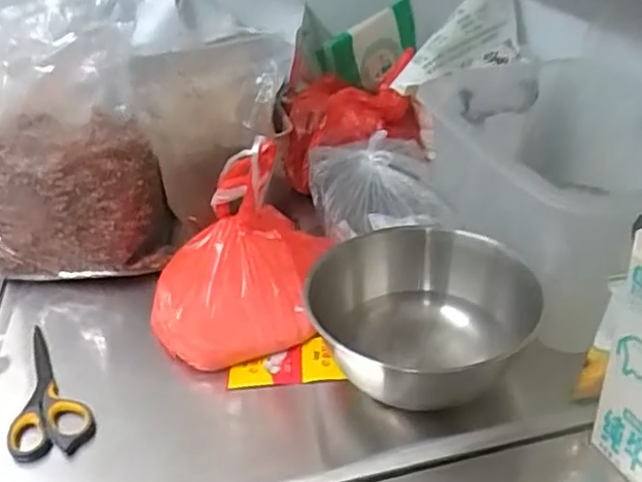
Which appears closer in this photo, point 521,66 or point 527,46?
point 521,66

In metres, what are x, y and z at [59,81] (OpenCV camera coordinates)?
(-0.344, -0.209, 0.862)

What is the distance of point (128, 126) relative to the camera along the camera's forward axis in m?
0.78

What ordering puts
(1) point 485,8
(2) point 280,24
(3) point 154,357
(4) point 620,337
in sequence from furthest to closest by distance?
(2) point 280,24 > (1) point 485,8 > (3) point 154,357 > (4) point 620,337

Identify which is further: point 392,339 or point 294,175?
point 294,175

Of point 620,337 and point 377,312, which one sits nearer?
point 620,337

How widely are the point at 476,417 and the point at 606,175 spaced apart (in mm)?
364

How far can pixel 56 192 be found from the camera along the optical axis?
2.527 feet

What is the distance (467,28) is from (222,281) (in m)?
0.49

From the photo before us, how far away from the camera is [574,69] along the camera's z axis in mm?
779

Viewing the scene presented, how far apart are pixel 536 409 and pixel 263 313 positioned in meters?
0.28

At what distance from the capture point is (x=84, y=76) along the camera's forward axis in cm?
83.6

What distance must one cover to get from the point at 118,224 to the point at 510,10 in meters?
0.60

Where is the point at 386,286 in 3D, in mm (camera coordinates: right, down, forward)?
(71, 50, 714)

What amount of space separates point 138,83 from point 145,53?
0.06m

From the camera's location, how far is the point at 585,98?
789mm

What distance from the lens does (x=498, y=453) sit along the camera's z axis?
0.57 meters

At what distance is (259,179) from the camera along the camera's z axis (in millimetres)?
665

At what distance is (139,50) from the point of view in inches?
29.47

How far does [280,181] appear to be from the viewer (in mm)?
928

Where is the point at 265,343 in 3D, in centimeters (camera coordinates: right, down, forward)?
(-5.6, 10.5, 67.1)

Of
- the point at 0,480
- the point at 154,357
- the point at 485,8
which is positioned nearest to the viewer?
the point at 0,480

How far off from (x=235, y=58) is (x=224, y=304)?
28.6cm
